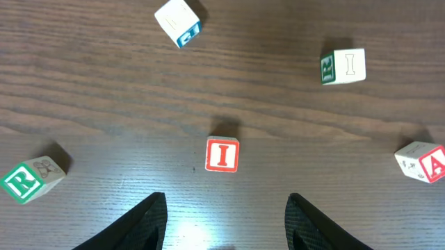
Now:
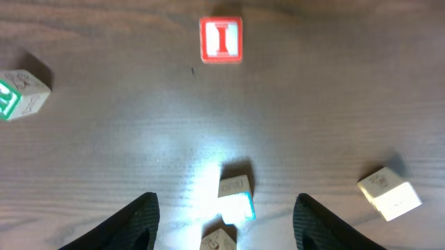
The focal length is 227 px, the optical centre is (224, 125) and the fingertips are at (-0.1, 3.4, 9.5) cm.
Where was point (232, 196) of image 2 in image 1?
out of view
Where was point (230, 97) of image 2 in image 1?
[222, 193]
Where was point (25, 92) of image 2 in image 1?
[47, 180]
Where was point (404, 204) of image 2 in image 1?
out of view
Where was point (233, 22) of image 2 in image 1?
[233, 144]
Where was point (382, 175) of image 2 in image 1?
out of view
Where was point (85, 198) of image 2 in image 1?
out of view
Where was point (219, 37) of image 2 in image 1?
[220, 154]
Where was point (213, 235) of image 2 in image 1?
out of view
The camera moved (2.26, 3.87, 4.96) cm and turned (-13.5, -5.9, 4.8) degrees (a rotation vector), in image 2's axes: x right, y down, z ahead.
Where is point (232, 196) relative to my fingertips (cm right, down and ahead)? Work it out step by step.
In image 1: out of view, so can't triangulate
Depth ~ 19.9 cm
Right of the camera = (x - centre x) * depth / focal length = (232 - 224) * 19.9 / 227 = 0.7 cm
Down from the camera = (y - centre y) * depth / focal length = (196 - 125) * 19.9 / 227 = 6.2 cm
Offset = (right, down, depth) - fingertips = (0.7, 6.2, 19.9) - (-0.1, 3.4, 9.5) = (0.8, 2.8, 10.4) cm
Would closing now pinch that exact spot? no
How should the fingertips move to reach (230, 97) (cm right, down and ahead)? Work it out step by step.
In image 1: (222, 193)
Lens distortion: small
Without the rotation = (222, 193) rotated by (13.5, 5.9, -4.8) degrees = (248, 137)
Shift in y = 137 - 97 = 40 px
Pixels from centre = 137 - 125 = 12 px
Depth = (focal length * move down - pixels from centre * move ahead) / shift = (227 * 3.87 - 12 * 4.96) / 40 = (878.49 - 59.52) / 40 = 818.97 / 40 = 20.5 cm
Right of the camera = (x - centre x) * depth / focal length = (230 - 224) * 20.5 / 227 = 0.5 cm
Down from the camera = (y - centre y) * depth / focal length = (97 - 125) * 20.5 / 227 = -2.5 cm
Offset = (right, down, depth) - fingertips = (0.5, -2.5, 20.5) - (-0.1, 3.4, 9.5) = (0.6, -5.9, 11.0) cm
Would closing now pinch that exact spot? no
